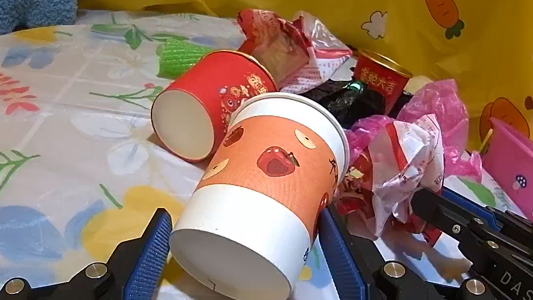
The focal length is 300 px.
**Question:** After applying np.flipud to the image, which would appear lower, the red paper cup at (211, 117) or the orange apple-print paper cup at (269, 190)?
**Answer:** the red paper cup

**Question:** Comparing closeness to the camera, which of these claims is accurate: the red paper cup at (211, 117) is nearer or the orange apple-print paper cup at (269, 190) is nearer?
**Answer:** the orange apple-print paper cup is nearer

